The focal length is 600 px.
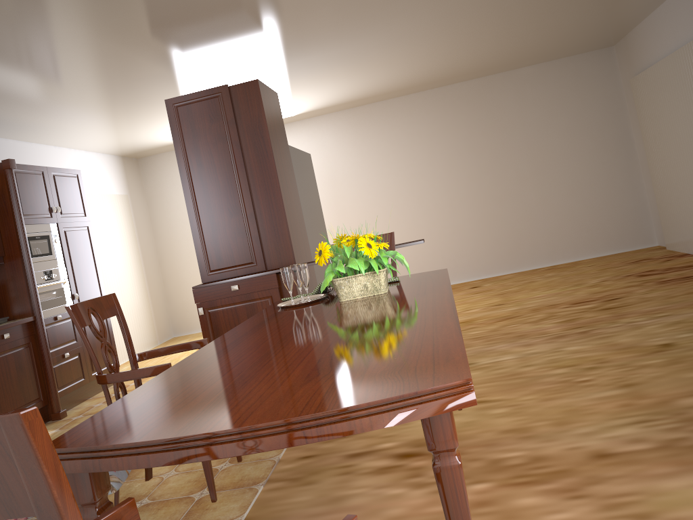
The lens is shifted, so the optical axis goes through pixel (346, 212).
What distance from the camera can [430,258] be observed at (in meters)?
7.55

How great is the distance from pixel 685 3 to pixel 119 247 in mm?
6412

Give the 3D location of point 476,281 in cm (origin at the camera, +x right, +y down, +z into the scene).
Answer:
(159, 85, 732)

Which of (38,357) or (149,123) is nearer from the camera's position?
(38,357)

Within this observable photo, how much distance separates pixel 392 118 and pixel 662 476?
6.01 m

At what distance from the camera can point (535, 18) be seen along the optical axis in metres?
5.29

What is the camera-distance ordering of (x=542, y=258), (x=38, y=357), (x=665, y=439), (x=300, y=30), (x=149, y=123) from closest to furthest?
(x=665, y=439) → (x=300, y=30) → (x=38, y=357) → (x=149, y=123) → (x=542, y=258)

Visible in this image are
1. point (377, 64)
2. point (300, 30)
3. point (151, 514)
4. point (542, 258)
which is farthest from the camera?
point (542, 258)

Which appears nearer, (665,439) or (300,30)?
(665,439)

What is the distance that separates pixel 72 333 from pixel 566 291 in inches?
172

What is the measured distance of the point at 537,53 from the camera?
671 centimetres

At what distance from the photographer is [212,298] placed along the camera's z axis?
4269 millimetres

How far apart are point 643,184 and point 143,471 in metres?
6.41

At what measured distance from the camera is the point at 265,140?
4390 millimetres

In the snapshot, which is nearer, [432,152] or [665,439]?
[665,439]

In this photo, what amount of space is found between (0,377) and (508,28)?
4959mm

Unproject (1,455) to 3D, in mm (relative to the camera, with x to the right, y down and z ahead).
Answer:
(-257, 181, 445)

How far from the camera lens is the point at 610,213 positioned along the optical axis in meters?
7.24

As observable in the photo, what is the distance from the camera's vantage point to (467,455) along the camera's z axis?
2.45 m

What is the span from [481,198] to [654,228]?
2.06 meters

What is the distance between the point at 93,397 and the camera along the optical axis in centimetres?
511

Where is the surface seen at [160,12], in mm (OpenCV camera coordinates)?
(-1086, -1162, 3486)

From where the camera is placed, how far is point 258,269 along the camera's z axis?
4386mm
